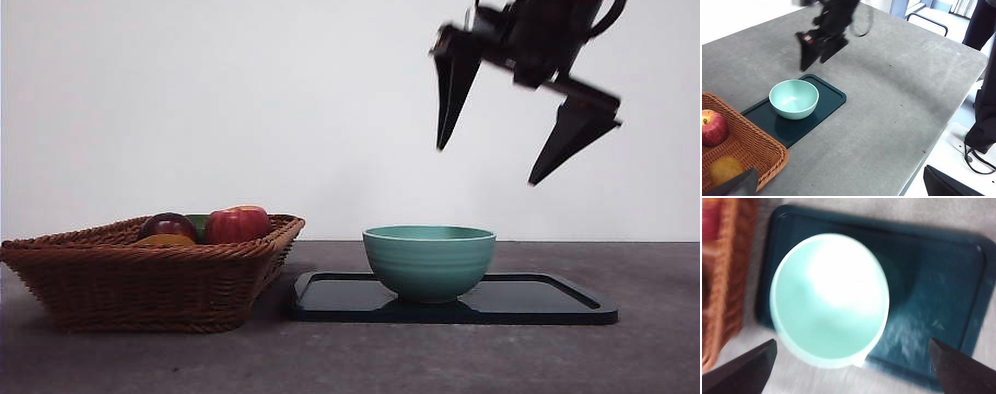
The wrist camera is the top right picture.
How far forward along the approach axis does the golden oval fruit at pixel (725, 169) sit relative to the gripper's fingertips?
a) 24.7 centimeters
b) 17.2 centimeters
a)
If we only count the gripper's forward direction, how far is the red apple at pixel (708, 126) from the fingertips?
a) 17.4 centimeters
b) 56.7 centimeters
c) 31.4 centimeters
c)
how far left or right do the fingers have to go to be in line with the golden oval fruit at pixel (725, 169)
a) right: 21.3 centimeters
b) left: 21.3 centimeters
b)
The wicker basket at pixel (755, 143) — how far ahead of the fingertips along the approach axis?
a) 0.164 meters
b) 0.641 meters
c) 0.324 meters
c)
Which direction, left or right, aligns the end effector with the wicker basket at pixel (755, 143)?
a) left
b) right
a)
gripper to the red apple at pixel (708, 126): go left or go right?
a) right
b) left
b)
